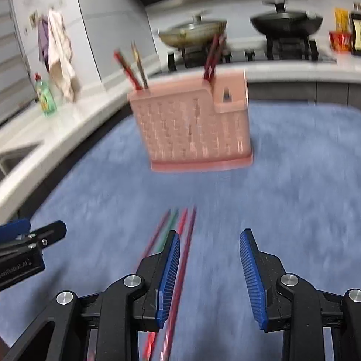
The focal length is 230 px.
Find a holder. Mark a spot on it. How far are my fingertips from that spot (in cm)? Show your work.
Where the fingertips would meet: pixel (211, 244), depth ≈ 12.9 cm
Holder: pixel (195, 125), depth ≈ 34.2 cm
Forward = object depth − fingertip depth = 34.2 − 12.9 = 21.3 cm
Right of the fingertips ≈ -2.3 cm
Down from the fingertips ≈ -12.2 cm
Straight-line distance = √(forward² + right² + down²) = √(21.3² + (-2.3)² + (-12.2)²) = 24.7 cm
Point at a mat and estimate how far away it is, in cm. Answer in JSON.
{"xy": [318, 210], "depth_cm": 27.9}
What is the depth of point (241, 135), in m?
0.349
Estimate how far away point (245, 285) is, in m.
0.222
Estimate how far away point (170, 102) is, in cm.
32.2
